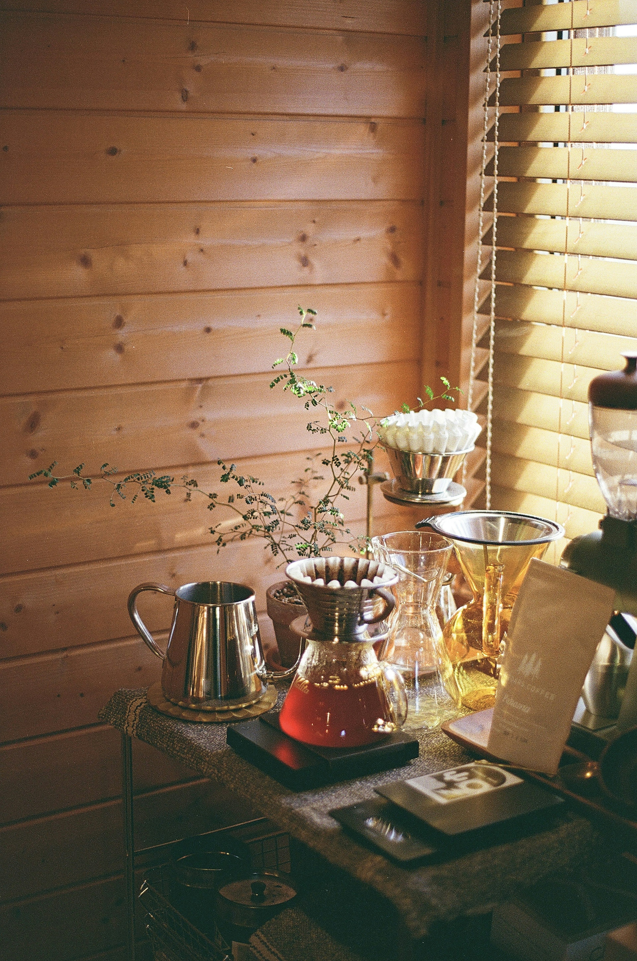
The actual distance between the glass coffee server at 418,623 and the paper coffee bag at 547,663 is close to 0.6 ft.
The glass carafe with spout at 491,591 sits 5.0 ft from the camera.
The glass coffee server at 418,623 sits 5.1 ft from the camera.
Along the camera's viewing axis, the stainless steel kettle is 5.0 ft out.
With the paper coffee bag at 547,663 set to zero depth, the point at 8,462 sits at 1.1 ft.
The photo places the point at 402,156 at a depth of 6.3 ft.
